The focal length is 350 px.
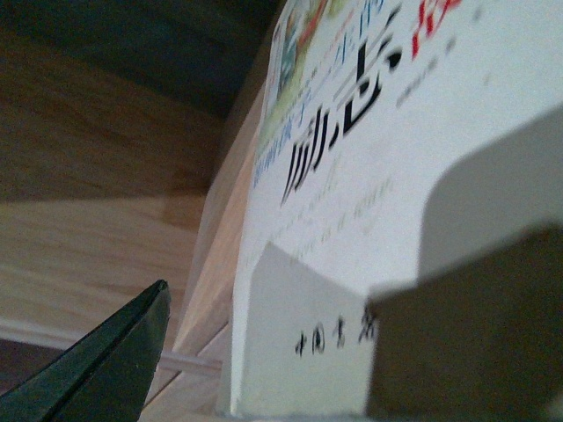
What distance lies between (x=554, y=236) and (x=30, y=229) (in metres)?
0.33

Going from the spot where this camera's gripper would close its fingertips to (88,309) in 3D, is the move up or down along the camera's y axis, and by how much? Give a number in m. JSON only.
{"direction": "down", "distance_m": 0.047}

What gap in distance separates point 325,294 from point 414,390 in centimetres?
2.8

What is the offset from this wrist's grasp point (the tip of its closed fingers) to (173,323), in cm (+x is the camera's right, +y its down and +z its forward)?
(-9.3, 6.4, 17.6)

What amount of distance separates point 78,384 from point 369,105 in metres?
0.08

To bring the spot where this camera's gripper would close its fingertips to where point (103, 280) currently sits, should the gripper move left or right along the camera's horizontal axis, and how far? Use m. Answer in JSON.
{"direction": "left", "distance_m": 0.148}

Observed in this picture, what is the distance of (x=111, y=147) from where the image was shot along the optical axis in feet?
1.18

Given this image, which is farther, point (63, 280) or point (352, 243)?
point (63, 280)

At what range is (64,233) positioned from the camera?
0.28 metres

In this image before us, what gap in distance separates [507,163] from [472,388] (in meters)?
0.03

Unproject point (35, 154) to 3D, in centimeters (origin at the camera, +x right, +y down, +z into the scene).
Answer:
(-22.3, -5.5, 31.5)

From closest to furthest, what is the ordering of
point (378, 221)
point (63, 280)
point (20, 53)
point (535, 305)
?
point (535, 305), point (378, 221), point (63, 280), point (20, 53)

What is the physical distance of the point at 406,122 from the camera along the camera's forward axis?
6.2 centimetres

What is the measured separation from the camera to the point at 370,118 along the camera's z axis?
0.244 feet

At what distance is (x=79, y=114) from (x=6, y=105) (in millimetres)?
61

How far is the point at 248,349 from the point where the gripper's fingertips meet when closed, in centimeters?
2.4

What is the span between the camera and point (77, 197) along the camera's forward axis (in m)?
0.31

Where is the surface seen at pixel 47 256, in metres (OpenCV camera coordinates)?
(-0.179, 0.031, 0.266)

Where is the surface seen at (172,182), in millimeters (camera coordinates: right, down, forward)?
(-115, -35, 369)

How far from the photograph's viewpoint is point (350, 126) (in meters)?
0.08

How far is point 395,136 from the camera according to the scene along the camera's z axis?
64 mm

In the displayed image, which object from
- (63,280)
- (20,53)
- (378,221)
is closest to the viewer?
(378,221)

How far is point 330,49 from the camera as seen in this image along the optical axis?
110mm

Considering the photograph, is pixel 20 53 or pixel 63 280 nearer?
pixel 63 280

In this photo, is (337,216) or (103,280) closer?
(337,216)

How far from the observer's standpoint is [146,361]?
86mm

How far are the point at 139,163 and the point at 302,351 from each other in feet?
1.12
